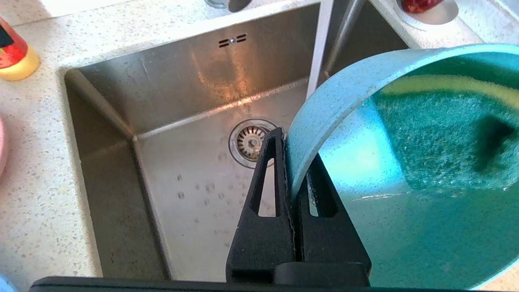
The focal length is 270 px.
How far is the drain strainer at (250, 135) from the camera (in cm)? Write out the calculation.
True span ≈ 10.8 cm
Edges: (236, 161), (259, 119)
Span in pixels = sqrt((259 - 236)^2 + (161 - 119)^2) = 48 px
Depth = focal length * true span / span in pixels = 270 * 10.8 / 48 = 60.8 cm
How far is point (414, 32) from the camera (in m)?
0.414
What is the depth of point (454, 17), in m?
0.423
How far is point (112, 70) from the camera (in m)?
0.408
